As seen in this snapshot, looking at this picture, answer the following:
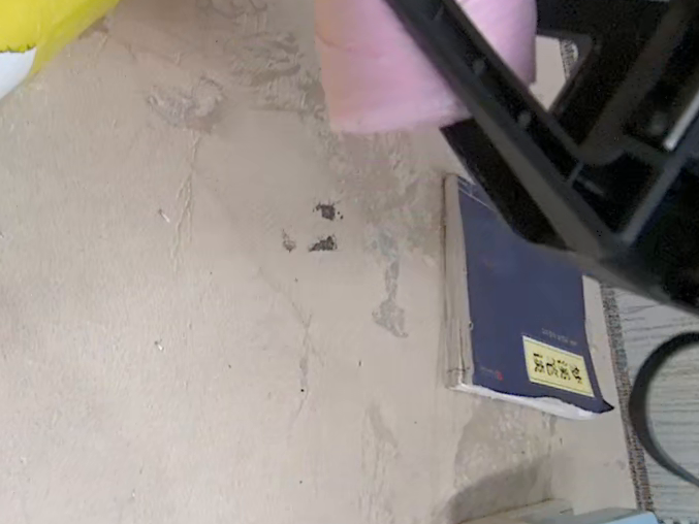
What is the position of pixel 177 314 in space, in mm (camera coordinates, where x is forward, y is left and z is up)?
(282, 73, -20)

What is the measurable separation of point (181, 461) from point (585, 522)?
0.929 ft

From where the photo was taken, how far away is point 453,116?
191 millimetres

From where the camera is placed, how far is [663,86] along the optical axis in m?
0.167

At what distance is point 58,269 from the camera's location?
241mm

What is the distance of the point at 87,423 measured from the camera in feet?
0.786

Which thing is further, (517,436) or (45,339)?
(517,436)

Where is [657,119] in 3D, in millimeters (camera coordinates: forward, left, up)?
(164, -60, 26)

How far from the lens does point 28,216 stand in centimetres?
23.5

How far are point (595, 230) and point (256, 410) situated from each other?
0.607 feet

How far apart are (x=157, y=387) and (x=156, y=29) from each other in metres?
0.143

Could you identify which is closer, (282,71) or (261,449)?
(261,449)

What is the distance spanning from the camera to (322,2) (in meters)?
0.192

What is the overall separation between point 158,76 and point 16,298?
0.376 feet

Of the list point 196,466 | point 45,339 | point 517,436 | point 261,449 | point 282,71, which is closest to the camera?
point 45,339

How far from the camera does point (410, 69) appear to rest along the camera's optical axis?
0.609ft

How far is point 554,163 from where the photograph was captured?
17.5 cm

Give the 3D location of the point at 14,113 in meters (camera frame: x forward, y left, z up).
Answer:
(0.238, 0.121, 0.050)

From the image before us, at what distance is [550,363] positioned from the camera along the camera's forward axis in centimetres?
51.9

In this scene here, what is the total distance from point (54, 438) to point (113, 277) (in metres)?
0.064

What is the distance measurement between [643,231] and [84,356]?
0.181 m

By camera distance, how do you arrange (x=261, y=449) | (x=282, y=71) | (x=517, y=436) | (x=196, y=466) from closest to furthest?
(x=196, y=466) < (x=261, y=449) < (x=282, y=71) < (x=517, y=436)

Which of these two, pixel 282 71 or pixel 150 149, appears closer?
pixel 150 149
